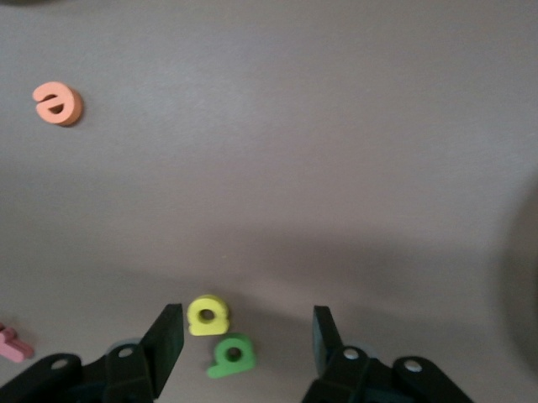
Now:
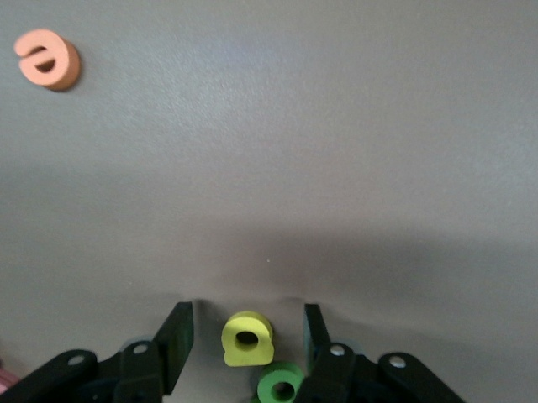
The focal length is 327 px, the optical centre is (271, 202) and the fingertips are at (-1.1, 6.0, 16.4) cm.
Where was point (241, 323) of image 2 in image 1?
[203, 303]
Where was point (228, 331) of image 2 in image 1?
[193, 308]
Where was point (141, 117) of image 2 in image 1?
[134, 140]
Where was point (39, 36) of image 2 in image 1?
[52, 87]
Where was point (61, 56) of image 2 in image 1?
[68, 101]
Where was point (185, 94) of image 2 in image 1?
[175, 118]
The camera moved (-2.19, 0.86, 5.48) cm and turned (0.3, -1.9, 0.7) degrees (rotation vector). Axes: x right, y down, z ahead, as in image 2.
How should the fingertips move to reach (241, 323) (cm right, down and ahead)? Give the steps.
Match in image 1: (203, 303)
Lens distortion: small
With the camera's turn undone = (203, 303) rotated by (-0.3, 1.9, -0.7) degrees = (215, 305)
Disparity in x = 215 − 241 = -26 px
Pixels from centre = 215 − 271 = -56 px
Depth = (focal length × move right − pixels from centre × move ahead) ÷ disparity = (327 × (-2.19) − (-56) × 5.48) ÷ (-26) = (-716.13 − (-306.88)) ÷ (-26) = -409.25 ÷ (-26) = 15.7 cm
Right of the camera = (x − centre x) × depth ÷ focal length = (241 − 271) × 15.7 ÷ 327 = -1.4 cm
Down from the camera = (y − centre y) × depth ÷ focal length = (323 − 202) × 15.7 ÷ 327 = 5.8 cm
Offset = (right, down, depth) − fingertips = (-1.4, 5.8, 15.7) − (-1.1, 6.0, 16.4) = (-0.3, -0.2, -0.7) cm
Is that point where the fingertips would close? yes
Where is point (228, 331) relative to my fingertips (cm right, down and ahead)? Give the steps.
Match in image 1: (193, 308)
Lens distortion: small
With the camera's turn undone = (193, 308) rotated by (-0.3, 1.9, -0.7) degrees = (206, 310)
Disparity in x = 206 − 228 = -22 px
Pixels from centre = 206 − 271 = -65 px
Depth = (focal length × move right − pixels from centre × move ahead) ÷ disparity = (327 × (-2.19) − (-65) × 5.48) ÷ (-22) = (-716.13 − (-356.2)) ÷ (-22) = -359.93 ÷ (-22) = 16.4 cm
Right of the camera = (x − centre x) × depth ÷ focal length = (228 − 271) × 16.4 ÷ 327 = -2.2 cm
Down from the camera = (y − centre y) × depth ÷ focal length = (331 − 202) × 16.4 ÷ 327 = 6.5 cm
Offset = (right, down, depth) − fingertips = (-2.2, 6.5, 16.4) − (-1.1, 6.0, 16.4) = (-1.1, 0.5, 0.0) cm
Is that point where the fingertips would close? yes
